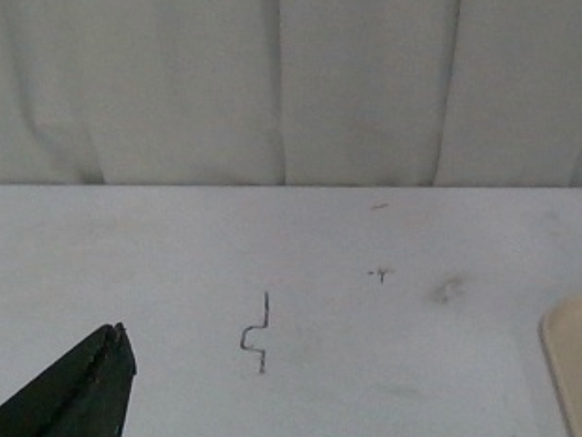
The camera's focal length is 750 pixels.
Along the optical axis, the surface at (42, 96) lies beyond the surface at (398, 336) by 9.4 centimetres.
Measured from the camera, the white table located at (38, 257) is 54.3 centimetres away.
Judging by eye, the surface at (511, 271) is 51.1 centimetres from the camera.
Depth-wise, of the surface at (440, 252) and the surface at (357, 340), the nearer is the surface at (357, 340).
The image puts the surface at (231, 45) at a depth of 51.0 centimetres.
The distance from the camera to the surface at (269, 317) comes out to 48.1 centimetres.
